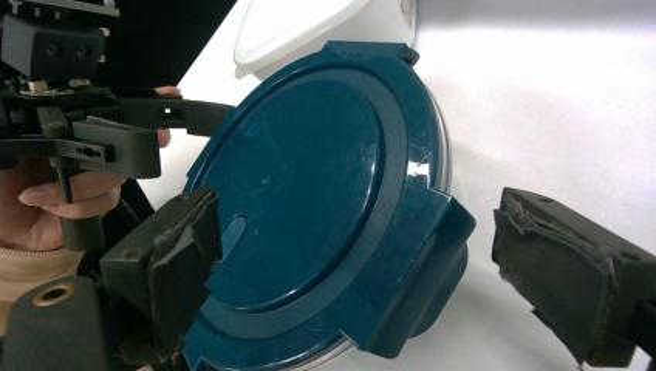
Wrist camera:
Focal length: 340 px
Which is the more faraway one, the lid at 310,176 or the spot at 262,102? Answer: spot at 262,102
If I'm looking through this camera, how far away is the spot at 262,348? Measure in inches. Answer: 4.3
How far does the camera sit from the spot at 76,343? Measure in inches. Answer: 1.9
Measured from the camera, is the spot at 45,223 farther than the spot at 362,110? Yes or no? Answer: yes
